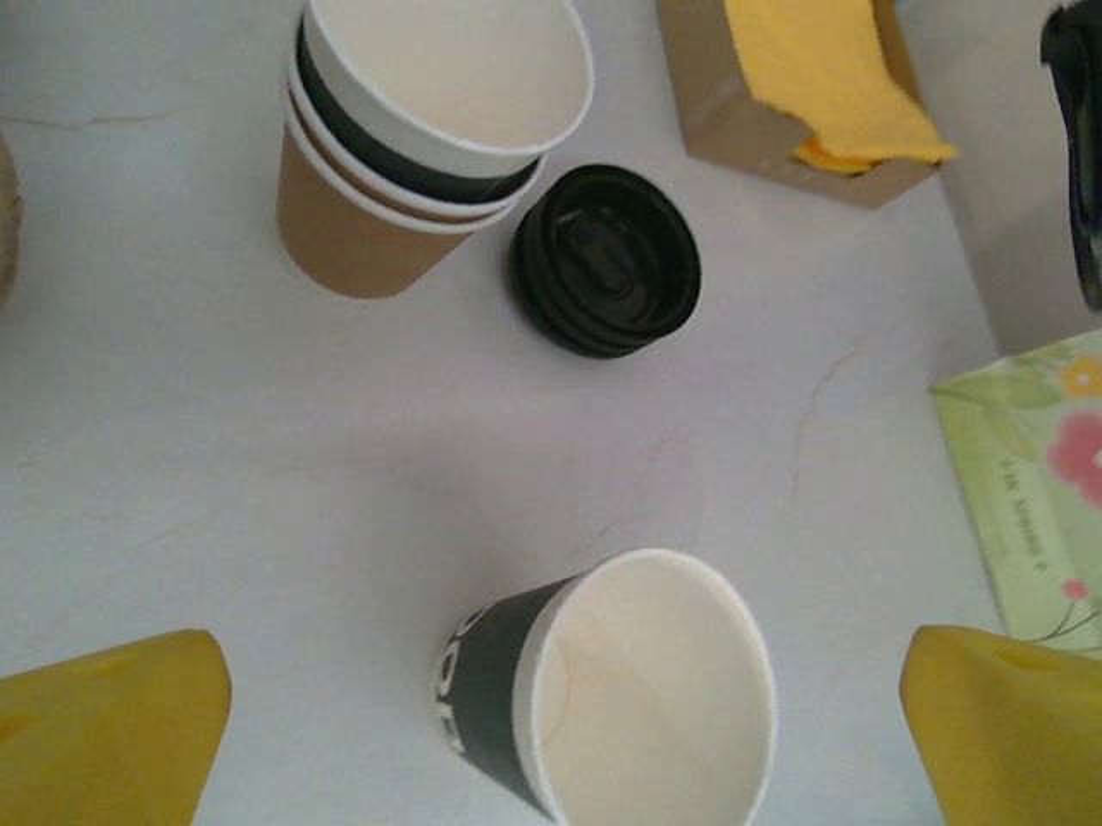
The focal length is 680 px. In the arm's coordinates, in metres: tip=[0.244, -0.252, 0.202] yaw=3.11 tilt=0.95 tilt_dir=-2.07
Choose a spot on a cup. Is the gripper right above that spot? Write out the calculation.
Cup: at (610, 692)
Where the gripper would land: (288, 666)
Offset right in the picture: about 0.121 m
Offset up in the picture: about -0.010 m
Picture right, in the arm's axes = (cos(yaw), sin(yaw)) = (cos(3.11), sin(3.11)) = (-1.000, 0.032)
Picture up, in the arm's axes = (-sin(yaw), cos(yaw)) = (-0.032, -1.000)
Move = offset right * picture right + offset up * picture up = 0.121 * (-1.000, 0.032) + (-0.010) * (-0.032, -1.000) = (-0.121, 0.014) m
Target = tip + move = (0.244, -0.252) + (-0.121, 0.014) = (0.123, -0.238) m
Length of the move = sqrt((-0.121)^2 + 0.014^2) = 0.122 m
Lined up (within 0.02 m)? 0.122 >= 0.02, so no
